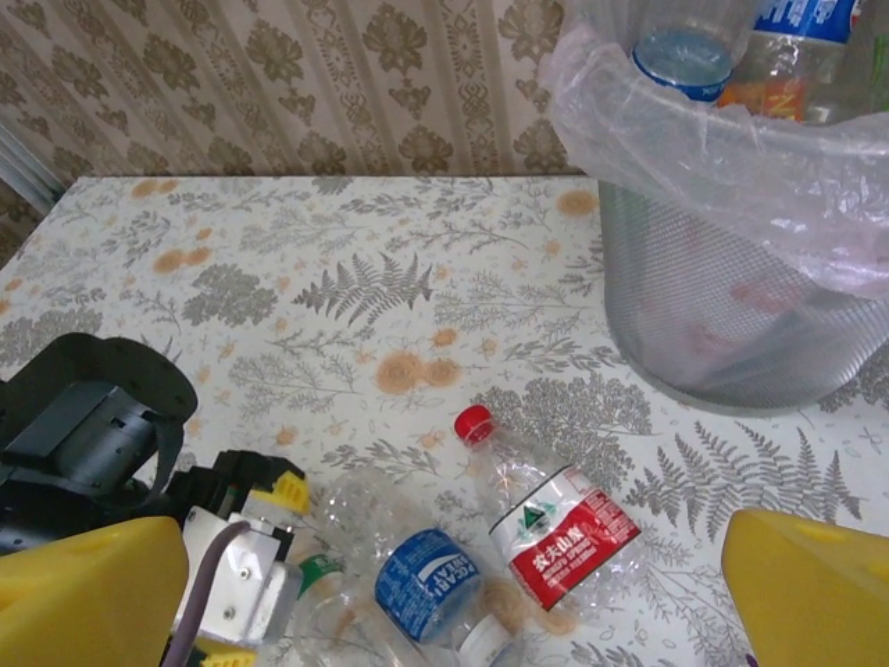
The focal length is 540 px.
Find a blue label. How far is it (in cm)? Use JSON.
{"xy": [427, 570], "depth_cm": 35.1}
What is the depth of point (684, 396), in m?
0.43
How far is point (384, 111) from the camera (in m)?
0.62
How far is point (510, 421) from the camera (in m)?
0.47
